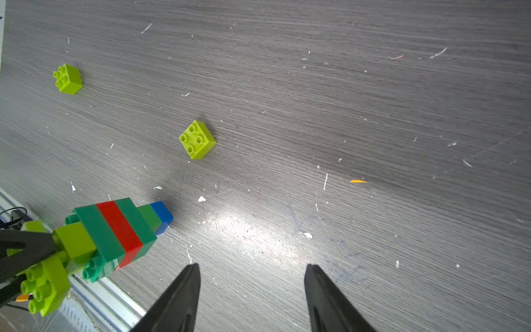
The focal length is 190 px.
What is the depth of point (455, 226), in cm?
15.7
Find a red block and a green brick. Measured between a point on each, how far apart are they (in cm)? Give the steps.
Red block: at (122, 230), depth ≈ 20.1 cm
Green brick: at (153, 222), depth ≈ 23.6 cm
Difference across the image ≈ 1.5 cm
Depth difference = 23.6 - 20.1 = 3.5 cm
Straight-line distance = √(difference across the image² + depth difference²) = √(1.5² + 3.5²) = 3.8 cm
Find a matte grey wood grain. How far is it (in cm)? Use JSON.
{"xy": [347, 113], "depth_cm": 18.4}
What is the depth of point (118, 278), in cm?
31.7
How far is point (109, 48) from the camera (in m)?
0.31
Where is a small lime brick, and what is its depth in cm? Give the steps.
Location: (198, 141)
Opposite edges: (184, 148), (209, 131)
Apparent size = √((209 - 184)² + (148 - 131)²) = 30 px
Actual size ≈ 3.5 cm
Depth = focal length × actual size / apparent size = 190 × 3.5 / 30 = 22.2 cm
